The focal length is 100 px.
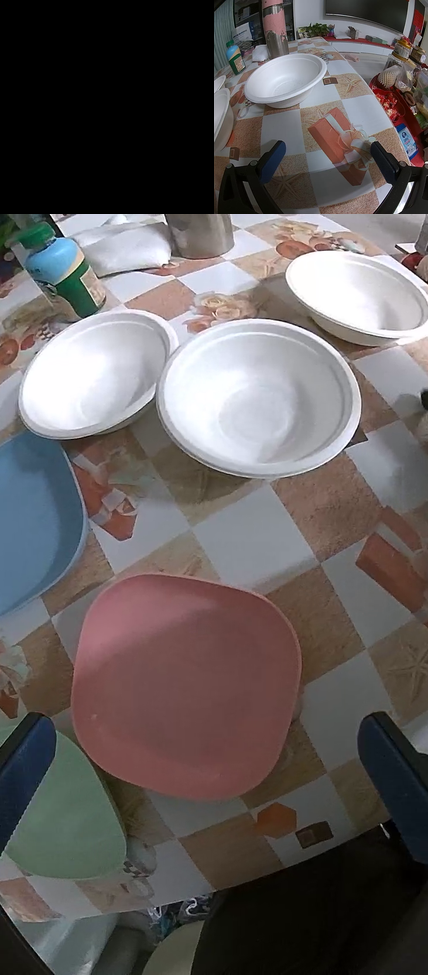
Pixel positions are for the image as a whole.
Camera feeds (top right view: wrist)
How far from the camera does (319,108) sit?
13.9 cm

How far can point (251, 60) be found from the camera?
0.31 metres

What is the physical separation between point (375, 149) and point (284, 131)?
110 mm

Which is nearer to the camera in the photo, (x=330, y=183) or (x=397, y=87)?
(x=330, y=183)

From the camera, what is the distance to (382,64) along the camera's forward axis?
57.07 inches

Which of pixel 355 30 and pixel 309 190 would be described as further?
pixel 355 30

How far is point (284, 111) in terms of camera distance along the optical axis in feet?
0.47

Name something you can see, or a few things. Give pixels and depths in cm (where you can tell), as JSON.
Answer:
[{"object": "red tray", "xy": [408, 119], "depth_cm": 31.2}, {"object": "white cloth", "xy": [260, 52], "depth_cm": 26.9}, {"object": "green-capped bottle", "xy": [235, 57]}]

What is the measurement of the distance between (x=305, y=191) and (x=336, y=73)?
195mm

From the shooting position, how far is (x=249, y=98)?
4.05 inches

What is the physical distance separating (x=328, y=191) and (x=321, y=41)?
462 mm

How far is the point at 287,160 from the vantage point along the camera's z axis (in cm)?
9.8

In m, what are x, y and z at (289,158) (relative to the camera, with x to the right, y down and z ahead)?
(-0.037, 0.057, 0.100)

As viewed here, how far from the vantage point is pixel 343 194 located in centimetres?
7.0

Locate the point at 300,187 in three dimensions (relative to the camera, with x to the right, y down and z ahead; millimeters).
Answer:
(-23, 82, 78)

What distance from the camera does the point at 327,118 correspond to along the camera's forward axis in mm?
128

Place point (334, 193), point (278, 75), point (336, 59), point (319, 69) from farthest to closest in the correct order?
point (336, 59) > point (278, 75) > point (319, 69) > point (334, 193)

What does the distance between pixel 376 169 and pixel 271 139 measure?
130 millimetres
